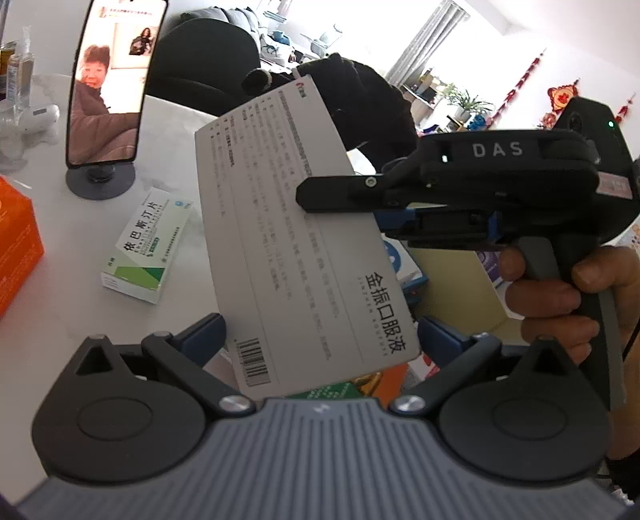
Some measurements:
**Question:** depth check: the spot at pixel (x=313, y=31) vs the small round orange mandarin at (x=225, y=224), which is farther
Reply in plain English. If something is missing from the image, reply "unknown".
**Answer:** unknown

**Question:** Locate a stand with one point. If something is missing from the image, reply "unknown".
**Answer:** (x=101, y=183)

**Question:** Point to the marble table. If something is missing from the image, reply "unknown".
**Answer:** (x=176, y=132)

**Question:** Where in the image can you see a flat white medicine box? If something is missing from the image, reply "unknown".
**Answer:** (x=288, y=224)

